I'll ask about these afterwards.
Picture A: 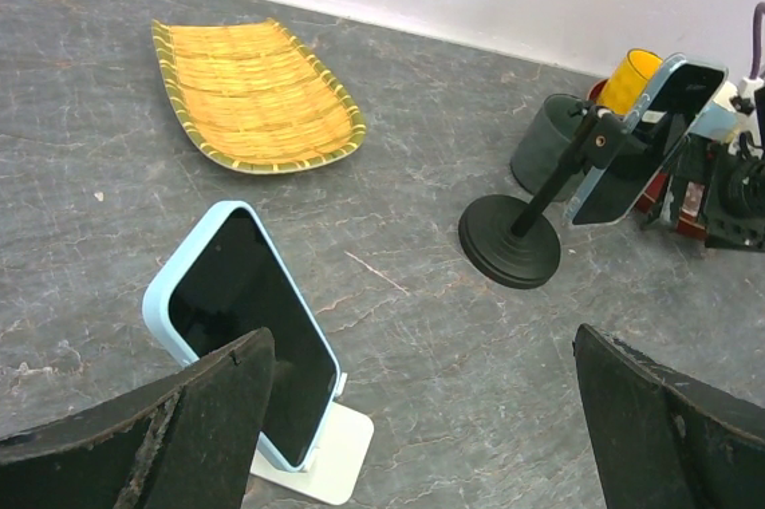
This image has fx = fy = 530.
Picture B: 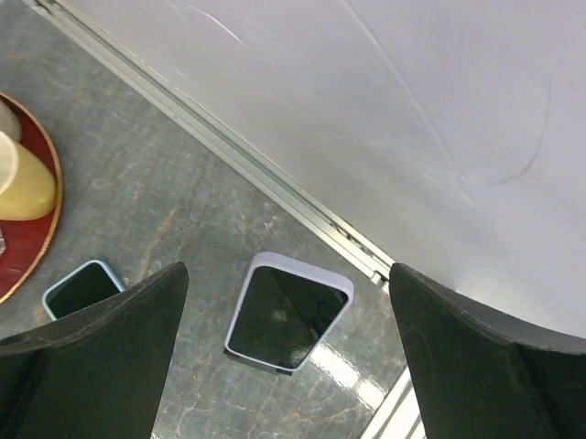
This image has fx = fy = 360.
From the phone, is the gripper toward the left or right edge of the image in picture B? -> right
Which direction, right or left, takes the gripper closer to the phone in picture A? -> right
